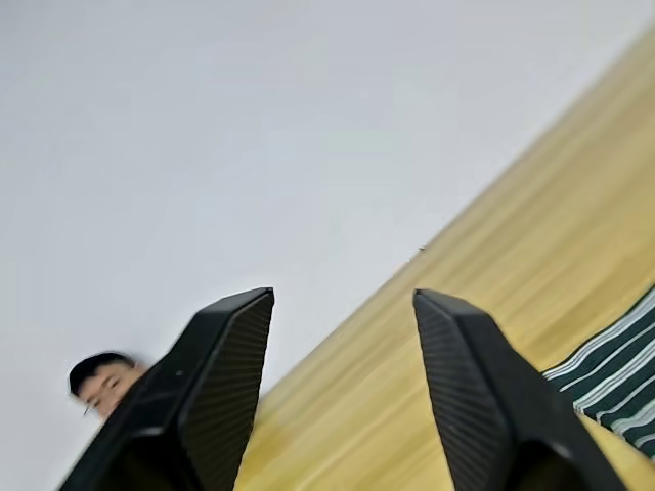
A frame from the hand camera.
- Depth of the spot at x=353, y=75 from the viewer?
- About 27.9 in.
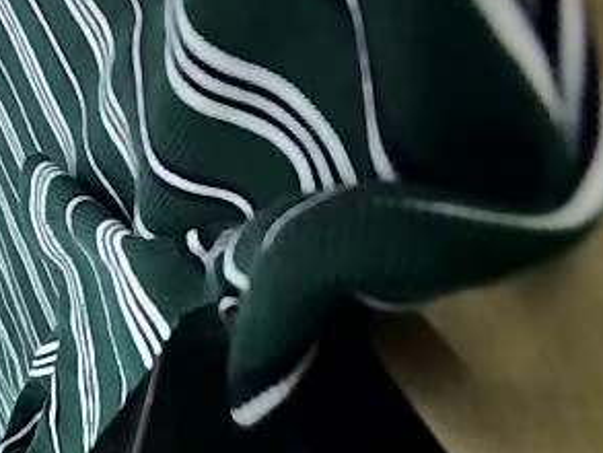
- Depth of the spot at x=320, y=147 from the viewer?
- About 2.9 in.
